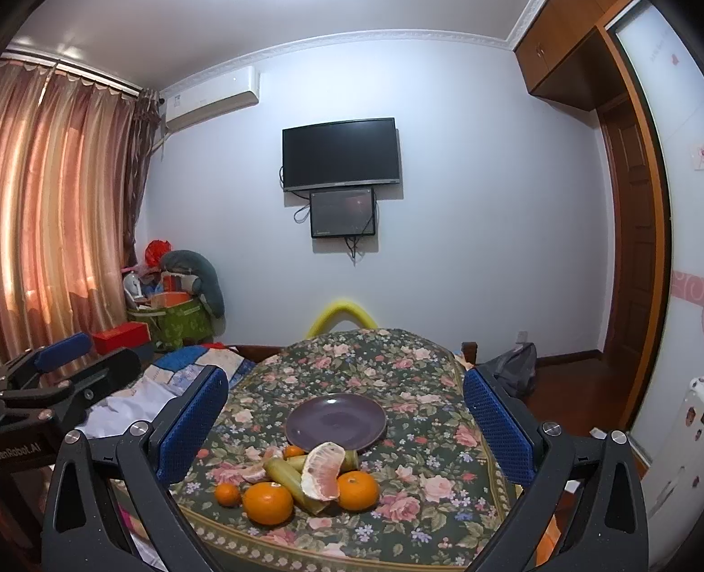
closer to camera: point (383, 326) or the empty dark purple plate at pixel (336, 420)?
Closer: the empty dark purple plate at pixel (336, 420)
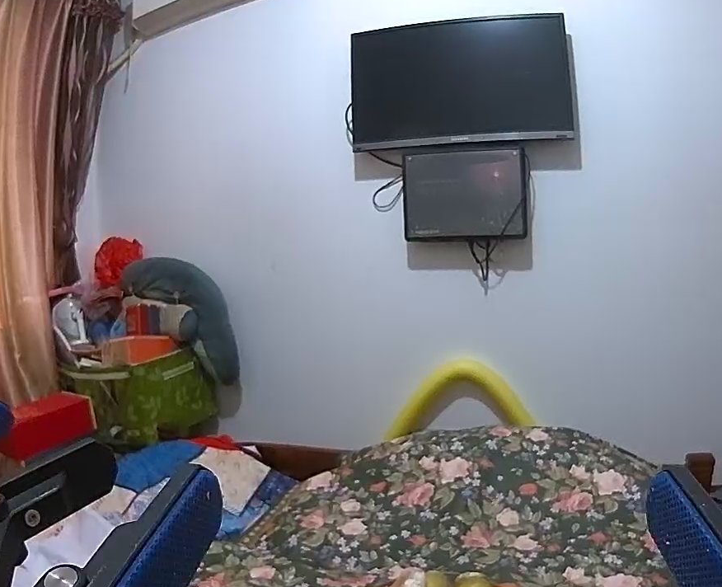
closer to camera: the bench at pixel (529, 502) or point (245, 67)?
Closer: the bench at pixel (529, 502)
